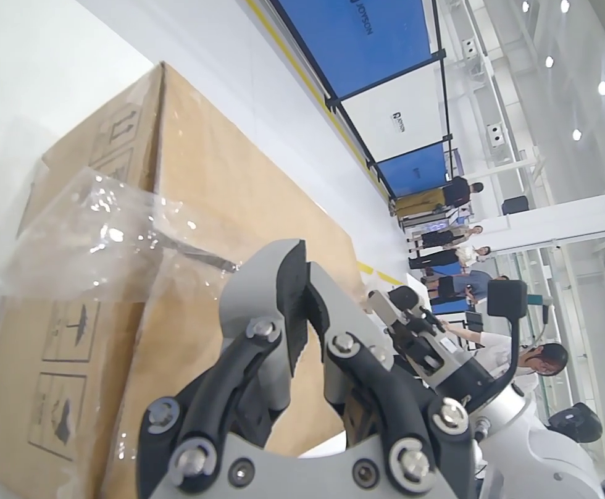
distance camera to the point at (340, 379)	8 cm.
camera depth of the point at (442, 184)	485 cm.
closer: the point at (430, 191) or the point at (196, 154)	The point at (196, 154).
